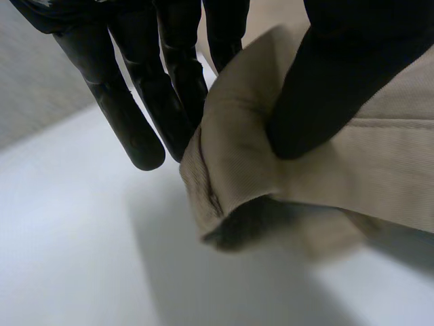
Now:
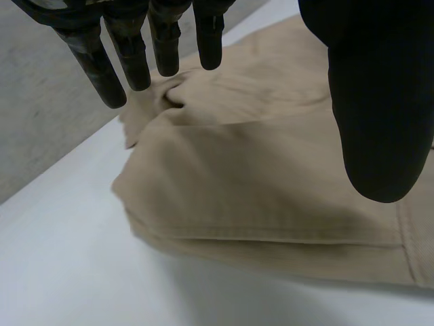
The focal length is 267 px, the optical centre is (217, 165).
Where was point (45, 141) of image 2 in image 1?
[75, 89]
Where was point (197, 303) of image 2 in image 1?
out of view
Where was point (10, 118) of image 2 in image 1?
[43, 56]
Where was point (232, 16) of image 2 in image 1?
out of view
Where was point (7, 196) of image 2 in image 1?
[26, 138]
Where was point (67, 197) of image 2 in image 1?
[78, 156]
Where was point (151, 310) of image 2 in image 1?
out of view
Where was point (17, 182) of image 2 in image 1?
[39, 126]
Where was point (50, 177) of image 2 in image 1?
[71, 129]
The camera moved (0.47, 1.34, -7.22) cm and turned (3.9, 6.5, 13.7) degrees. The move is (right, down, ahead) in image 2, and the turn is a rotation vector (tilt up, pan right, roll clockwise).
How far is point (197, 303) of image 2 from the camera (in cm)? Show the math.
Match in image 1: out of view, so can't triangulate
Estimated depth: about 23.2 cm
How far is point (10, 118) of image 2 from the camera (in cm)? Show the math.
Match in image 1: (43, 56)
Lens distortion: small
Without the rotation = (43, 56) rotated by (-3.9, -6.5, -13.7) degrees = (-20, 118)
Shift in x = -20 - 10 = -30 px
Pixels from centre = -20 - 217 = -237 px
Depth = (focal length * move right - pixels from centre * move ahead) / shift = (267 * 0.47 - (-237) * (-7.22)) / (-30) = (125.49 - 1711.14) / (-30) = -1585.65 / (-30) = 52.9 cm
